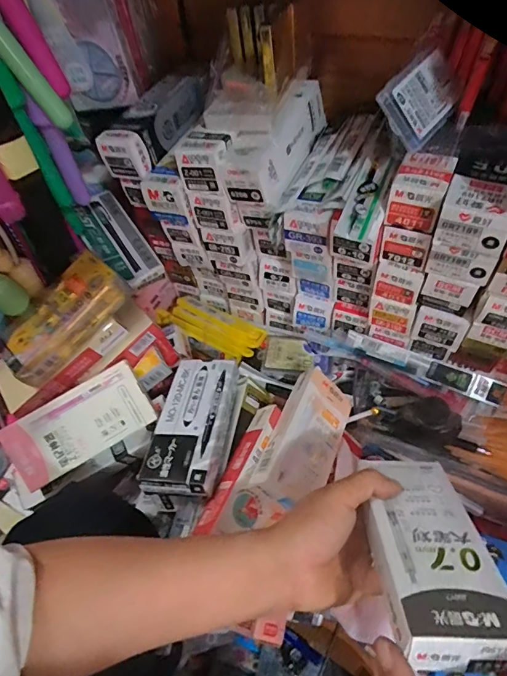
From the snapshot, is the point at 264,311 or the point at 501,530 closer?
the point at 501,530

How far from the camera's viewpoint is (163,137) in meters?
0.490

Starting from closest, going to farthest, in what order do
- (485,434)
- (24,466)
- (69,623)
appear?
(69,623), (24,466), (485,434)

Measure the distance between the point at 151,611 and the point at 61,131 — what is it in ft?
1.450

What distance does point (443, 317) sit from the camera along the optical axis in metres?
0.437

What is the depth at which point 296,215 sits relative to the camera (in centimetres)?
42.5

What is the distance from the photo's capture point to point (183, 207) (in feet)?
1.510

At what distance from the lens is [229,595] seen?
29.0cm

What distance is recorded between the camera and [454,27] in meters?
0.380

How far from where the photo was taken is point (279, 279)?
52.9cm

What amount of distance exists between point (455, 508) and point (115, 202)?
54.9 cm

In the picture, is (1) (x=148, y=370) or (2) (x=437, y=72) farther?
(1) (x=148, y=370)

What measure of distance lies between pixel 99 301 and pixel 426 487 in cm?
35.2

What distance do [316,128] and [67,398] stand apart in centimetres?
40.1

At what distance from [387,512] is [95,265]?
369 mm

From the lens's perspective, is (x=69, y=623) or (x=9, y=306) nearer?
(x=69, y=623)

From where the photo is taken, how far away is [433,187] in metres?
0.364

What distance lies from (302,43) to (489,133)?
0.225 meters

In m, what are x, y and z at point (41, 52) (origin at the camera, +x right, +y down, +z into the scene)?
(-0.206, -0.278, 0.422)

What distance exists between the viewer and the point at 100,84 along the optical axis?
56.2cm

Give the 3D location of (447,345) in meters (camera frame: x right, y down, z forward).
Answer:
(0.206, 0.008, 0.463)

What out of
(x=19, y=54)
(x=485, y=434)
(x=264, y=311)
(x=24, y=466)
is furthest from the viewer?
(x=264, y=311)

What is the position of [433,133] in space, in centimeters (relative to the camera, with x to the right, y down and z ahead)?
(15.5, -17.6, 37.4)
